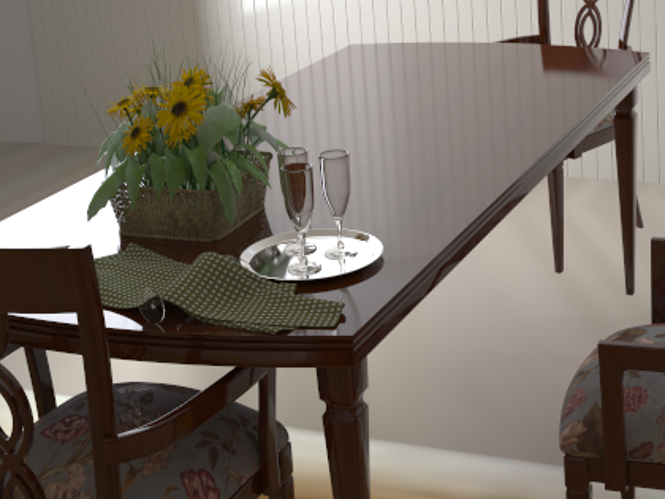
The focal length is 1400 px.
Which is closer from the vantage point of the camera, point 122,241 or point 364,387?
point 364,387

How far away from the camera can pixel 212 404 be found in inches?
70.4

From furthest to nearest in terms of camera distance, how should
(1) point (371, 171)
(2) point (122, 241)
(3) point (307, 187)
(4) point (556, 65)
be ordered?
(4) point (556, 65)
(1) point (371, 171)
(2) point (122, 241)
(3) point (307, 187)

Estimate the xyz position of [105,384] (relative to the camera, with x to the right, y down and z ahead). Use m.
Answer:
(-0.26, 0.15, 1.66)

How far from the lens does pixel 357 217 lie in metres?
2.14

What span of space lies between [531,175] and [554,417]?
37.5 inches

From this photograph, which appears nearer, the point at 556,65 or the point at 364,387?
the point at 364,387

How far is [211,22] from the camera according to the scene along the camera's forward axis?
512cm

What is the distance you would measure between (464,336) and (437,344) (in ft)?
0.26

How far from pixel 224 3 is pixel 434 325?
1906mm

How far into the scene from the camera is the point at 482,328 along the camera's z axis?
3611 mm

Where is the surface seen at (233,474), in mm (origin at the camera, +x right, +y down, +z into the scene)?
(-128, 291, 1908)

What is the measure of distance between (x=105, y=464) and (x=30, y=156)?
394 cm

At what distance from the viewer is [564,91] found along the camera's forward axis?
277 centimetres

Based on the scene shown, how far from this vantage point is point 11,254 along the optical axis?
5.17 feet

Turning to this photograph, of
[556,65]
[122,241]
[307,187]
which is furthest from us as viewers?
[556,65]

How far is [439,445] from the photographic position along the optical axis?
3.06 metres

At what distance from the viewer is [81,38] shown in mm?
5402

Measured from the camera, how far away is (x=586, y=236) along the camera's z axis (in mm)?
4170

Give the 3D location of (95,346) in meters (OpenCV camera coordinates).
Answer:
(-0.27, 0.11, 1.63)

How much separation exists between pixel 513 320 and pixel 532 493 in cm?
85

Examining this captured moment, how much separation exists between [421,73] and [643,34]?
167cm

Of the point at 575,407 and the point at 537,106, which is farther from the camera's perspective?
the point at 537,106
